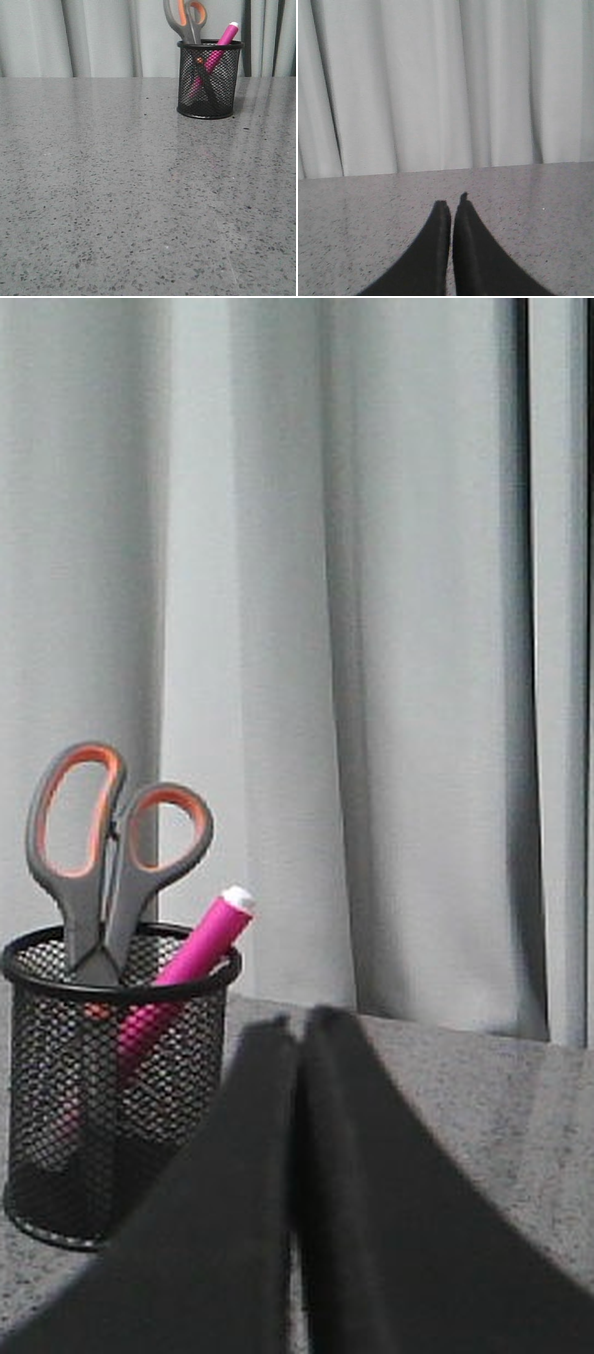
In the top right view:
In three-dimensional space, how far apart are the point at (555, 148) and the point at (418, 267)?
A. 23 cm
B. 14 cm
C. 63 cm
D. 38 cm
C
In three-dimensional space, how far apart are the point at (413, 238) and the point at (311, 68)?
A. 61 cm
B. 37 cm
B
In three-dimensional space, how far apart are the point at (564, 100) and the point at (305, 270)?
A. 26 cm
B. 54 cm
B
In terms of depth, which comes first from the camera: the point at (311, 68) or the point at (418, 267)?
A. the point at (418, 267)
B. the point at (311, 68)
A
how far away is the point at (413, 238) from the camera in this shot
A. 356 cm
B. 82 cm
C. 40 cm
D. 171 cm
C
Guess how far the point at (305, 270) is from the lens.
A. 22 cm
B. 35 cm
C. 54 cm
B
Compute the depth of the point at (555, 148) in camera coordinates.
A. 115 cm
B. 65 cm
B
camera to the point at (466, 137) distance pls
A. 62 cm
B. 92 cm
A
